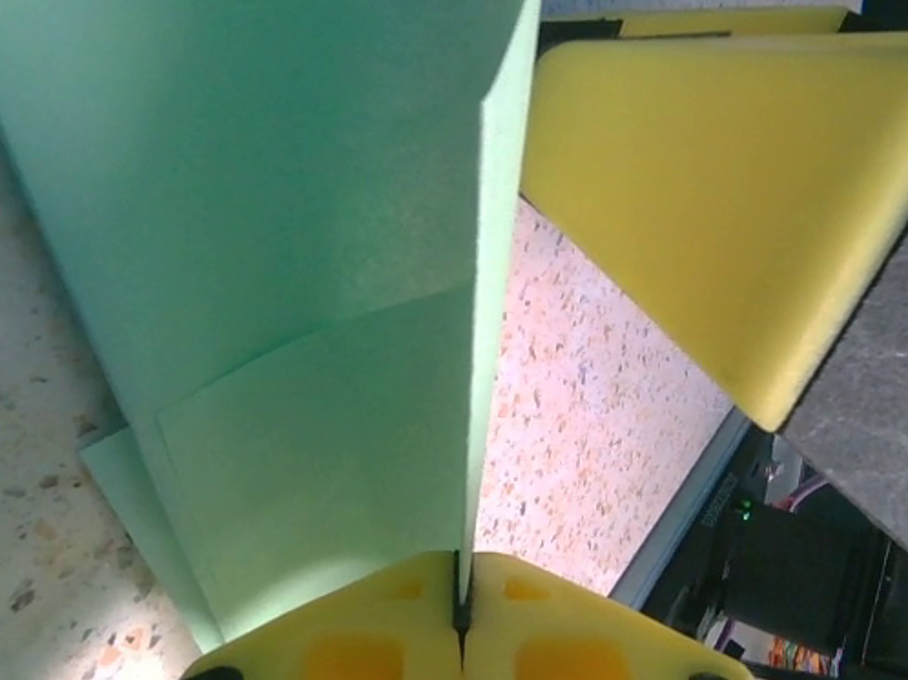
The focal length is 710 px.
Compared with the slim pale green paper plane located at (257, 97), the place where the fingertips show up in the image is lower.
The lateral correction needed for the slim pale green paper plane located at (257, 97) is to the left.
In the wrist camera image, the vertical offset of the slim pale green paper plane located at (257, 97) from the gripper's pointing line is 6.2 centimetres up.
